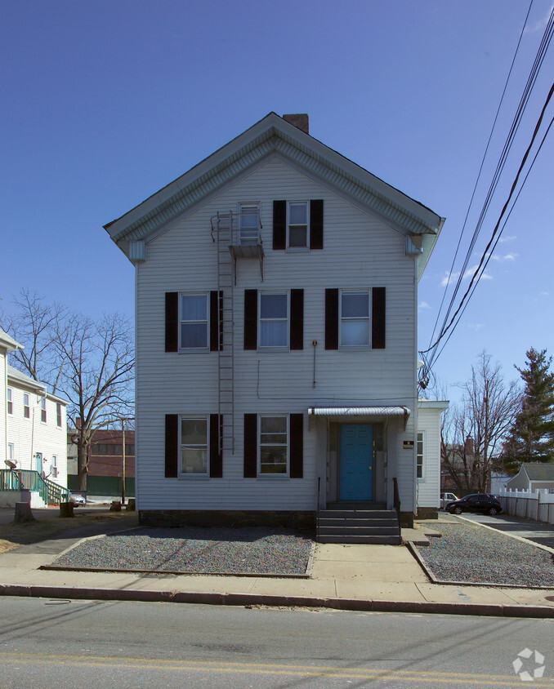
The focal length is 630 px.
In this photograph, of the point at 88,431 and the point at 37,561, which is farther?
the point at 88,431

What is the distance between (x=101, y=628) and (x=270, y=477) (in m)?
8.92

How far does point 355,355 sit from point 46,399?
1039 inches

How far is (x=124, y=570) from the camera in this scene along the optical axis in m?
11.1

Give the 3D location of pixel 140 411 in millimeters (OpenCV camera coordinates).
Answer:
(-3715, 1808, 17016)

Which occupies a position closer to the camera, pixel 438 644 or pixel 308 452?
pixel 438 644

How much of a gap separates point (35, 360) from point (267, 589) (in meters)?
41.7

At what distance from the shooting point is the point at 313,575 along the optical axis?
11.0m

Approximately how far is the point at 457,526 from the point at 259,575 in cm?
984

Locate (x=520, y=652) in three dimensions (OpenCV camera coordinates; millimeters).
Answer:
(2671, 3389, 6887)

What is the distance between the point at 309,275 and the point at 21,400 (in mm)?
22607

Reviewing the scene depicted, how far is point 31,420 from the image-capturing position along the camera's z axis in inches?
1369

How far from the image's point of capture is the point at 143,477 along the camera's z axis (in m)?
16.8

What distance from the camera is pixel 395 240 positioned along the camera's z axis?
54.6ft

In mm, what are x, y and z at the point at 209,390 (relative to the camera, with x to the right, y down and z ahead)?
(-1800, 1232, 16734)

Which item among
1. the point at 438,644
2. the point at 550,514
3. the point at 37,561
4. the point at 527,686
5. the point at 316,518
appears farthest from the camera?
the point at 550,514

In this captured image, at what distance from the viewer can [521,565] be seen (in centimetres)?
1194

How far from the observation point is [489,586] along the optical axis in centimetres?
1034

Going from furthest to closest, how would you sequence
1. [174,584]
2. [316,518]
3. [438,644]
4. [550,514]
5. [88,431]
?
[88,431], [550,514], [316,518], [174,584], [438,644]

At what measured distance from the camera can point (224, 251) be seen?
56.1 ft

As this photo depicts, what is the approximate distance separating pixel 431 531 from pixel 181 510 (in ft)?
21.1

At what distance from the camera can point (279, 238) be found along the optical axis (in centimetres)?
1705

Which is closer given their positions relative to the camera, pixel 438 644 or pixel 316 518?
pixel 438 644
